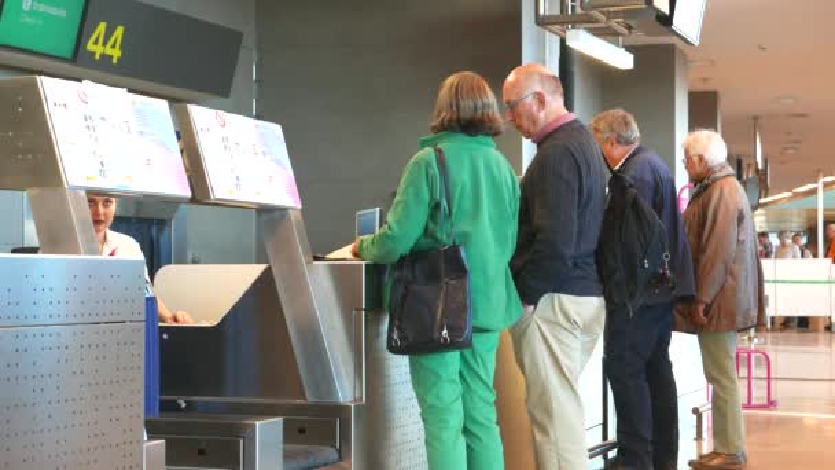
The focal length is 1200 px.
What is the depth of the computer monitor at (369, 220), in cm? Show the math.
Edges: (367, 208), (367, 234)
Real span ≈ 10.0 cm
Span in the image = 234 − 208 = 26 px
Distance = focal length × real span ÷ span in the image = 1200 × 10.0 ÷ 26 = 461.5 cm
